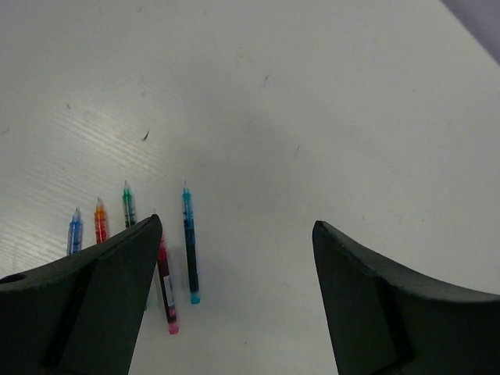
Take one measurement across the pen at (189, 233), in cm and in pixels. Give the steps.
Physical size ≈ 12.3 cm
Opposite edges: (185, 182), (195, 303)
Size in pixels = sqrt((195 - 185)^2 + (303 - 182)^2) = 121 px
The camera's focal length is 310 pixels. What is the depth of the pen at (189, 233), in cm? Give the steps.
Depth = focal length * physical size / size in pixels = 310 * 12.3 / 121 = 31.5 cm
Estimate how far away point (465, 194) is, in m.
0.463
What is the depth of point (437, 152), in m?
0.440
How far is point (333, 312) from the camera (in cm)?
11.5
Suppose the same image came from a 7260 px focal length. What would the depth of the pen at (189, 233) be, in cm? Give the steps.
Depth = focal length * physical size / size in pixels = 7260 * 12.3 / 121 = 738.0 cm
